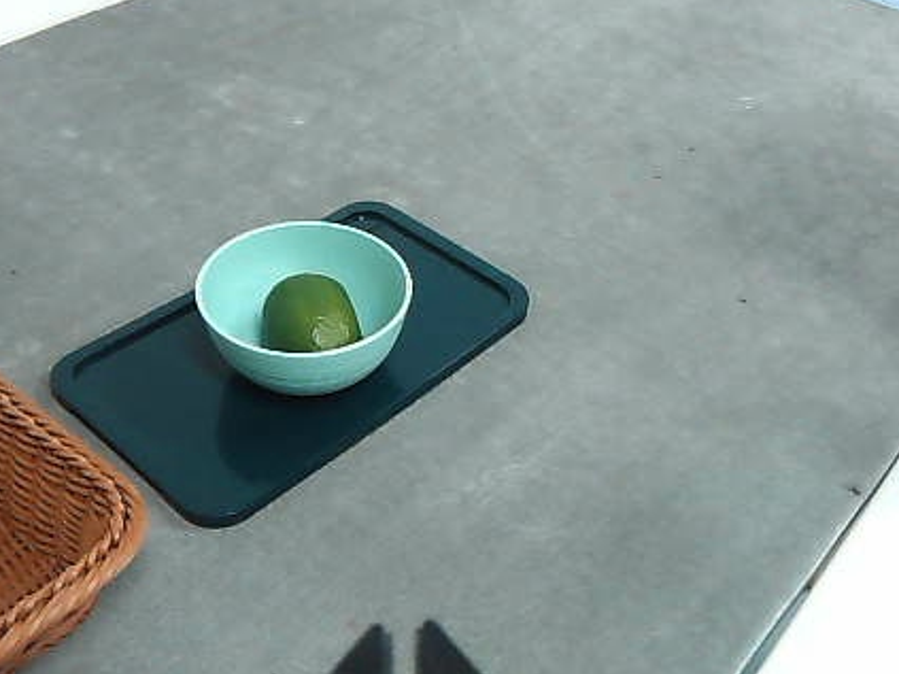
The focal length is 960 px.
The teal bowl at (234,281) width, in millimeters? 116 millimeters
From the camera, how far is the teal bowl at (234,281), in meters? 0.563 meters
